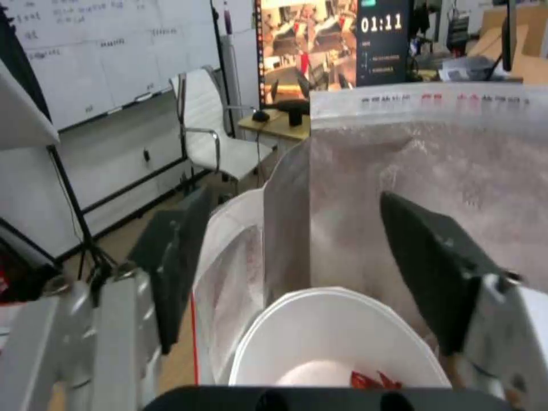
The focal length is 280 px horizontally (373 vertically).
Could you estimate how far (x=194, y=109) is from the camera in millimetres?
2235

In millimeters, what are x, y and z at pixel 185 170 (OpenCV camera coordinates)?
(-963, -298, 3015)

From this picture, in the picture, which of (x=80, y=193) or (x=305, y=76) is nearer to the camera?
(x=305, y=76)

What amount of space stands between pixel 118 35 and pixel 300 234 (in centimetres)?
246.2

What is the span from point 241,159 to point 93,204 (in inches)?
55.06

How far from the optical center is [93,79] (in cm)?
211.0

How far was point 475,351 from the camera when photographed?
83 millimetres

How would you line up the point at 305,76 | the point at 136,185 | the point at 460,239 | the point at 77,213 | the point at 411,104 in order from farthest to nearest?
the point at 136,185, the point at 77,213, the point at 305,76, the point at 411,104, the point at 460,239

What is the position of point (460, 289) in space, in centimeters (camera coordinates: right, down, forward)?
(5.8, 1.9, 8.5)

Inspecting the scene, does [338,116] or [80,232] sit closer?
[338,116]

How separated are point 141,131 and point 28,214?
39.88 inches

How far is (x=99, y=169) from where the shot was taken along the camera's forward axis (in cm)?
242.8

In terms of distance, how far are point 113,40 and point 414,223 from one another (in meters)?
2.65

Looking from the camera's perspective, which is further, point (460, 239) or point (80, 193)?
point (80, 193)

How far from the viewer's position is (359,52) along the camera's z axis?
1.16 metres

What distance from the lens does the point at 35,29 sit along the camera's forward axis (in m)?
1.82

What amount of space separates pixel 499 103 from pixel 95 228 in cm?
283.0

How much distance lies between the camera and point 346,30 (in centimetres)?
114.6

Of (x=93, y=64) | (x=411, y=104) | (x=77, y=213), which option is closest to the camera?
(x=411, y=104)

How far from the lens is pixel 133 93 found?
7.654 ft

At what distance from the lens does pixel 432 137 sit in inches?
12.83

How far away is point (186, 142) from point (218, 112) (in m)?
0.48

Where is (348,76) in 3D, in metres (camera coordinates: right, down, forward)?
(0.322, -0.421, 1.186)
